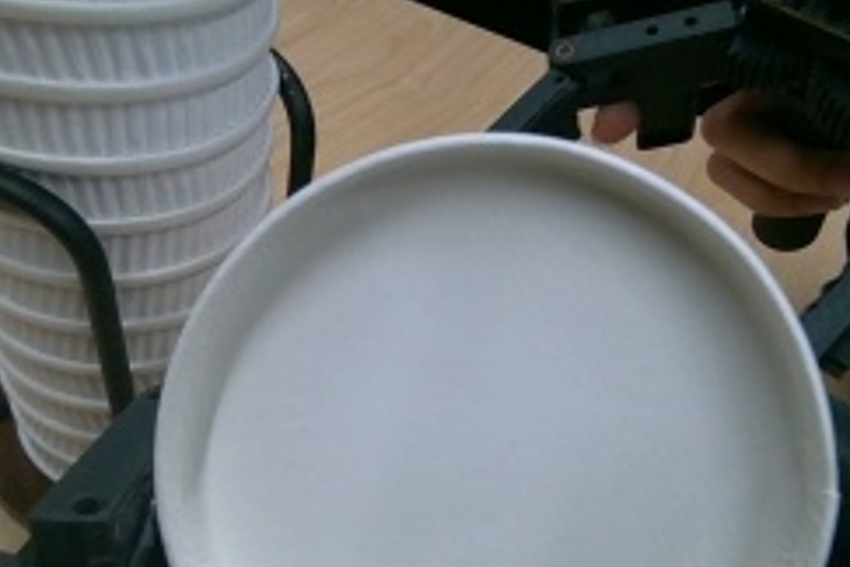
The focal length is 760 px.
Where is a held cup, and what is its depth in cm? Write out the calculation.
Pixel: (494, 446)
Endpoints: (155, 465), (834, 465)
Apparent span = 834 - 155 = 679 px
Physical span ≈ 6.5 cm
Depth = focal length * physical span / apparent span = 760 * 6.5 / 679 = 7.3 cm
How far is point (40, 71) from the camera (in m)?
0.135
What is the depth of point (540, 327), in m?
0.075
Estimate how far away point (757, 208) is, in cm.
24.9
